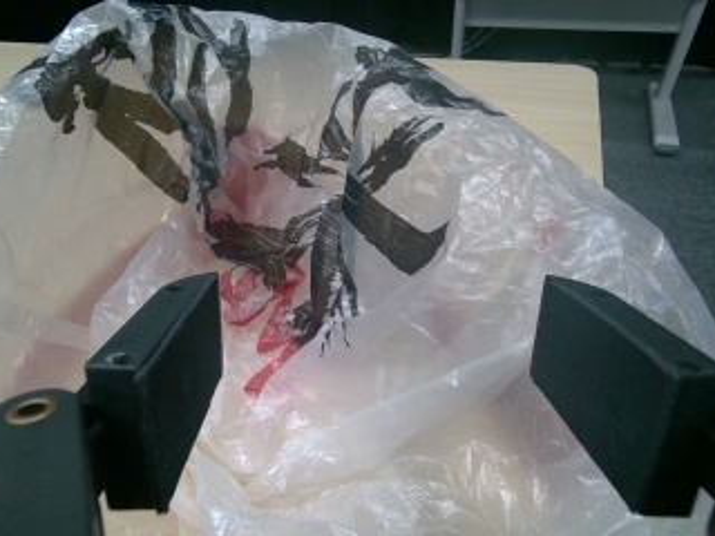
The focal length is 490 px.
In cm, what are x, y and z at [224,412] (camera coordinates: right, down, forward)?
(-5.3, 5.8, 19.1)

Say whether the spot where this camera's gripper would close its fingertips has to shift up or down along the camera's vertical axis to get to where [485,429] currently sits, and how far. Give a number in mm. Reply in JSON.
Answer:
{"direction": "down", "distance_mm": 43}

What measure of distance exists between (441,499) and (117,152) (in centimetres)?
19.0

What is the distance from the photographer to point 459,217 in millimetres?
157

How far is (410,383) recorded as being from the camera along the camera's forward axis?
16.3 cm

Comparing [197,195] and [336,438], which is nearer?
[336,438]

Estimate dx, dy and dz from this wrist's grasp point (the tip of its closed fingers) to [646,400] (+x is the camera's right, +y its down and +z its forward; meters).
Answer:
(0.040, 0.013, -0.040)

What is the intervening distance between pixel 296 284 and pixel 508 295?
11.6 cm

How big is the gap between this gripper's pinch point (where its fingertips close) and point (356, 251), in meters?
0.08

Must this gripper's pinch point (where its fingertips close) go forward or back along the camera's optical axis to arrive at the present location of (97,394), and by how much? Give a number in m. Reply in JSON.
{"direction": "back", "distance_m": 0.049}

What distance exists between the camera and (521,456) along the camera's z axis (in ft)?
0.49

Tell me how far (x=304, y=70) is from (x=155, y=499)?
0.646 ft

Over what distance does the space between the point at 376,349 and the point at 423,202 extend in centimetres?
5.3

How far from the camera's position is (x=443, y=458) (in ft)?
0.51

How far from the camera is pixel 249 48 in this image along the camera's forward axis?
0.21 m

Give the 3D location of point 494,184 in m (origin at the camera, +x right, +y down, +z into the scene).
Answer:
(0.043, -0.027, 0.156)

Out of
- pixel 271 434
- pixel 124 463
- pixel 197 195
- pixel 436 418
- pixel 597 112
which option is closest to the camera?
pixel 124 463

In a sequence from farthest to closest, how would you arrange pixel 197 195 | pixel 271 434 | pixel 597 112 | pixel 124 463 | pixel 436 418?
1. pixel 597 112
2. pixel 197 195
3. pixel 271 434
4. pixel 436 418
5. pixel 124 463

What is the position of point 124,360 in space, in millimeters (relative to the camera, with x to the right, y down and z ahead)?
(-33, 13, 67)

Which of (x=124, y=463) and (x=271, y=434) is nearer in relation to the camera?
(x=124, y=463)

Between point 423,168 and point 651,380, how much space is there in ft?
0.38

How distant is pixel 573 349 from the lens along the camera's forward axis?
9.0 cm

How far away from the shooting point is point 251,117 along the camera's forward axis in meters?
0.21

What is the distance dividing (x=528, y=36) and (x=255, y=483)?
89.34 inches

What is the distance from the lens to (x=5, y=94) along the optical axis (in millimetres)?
161

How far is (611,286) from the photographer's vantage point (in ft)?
0.43

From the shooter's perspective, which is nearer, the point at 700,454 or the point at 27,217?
the point at 700,454
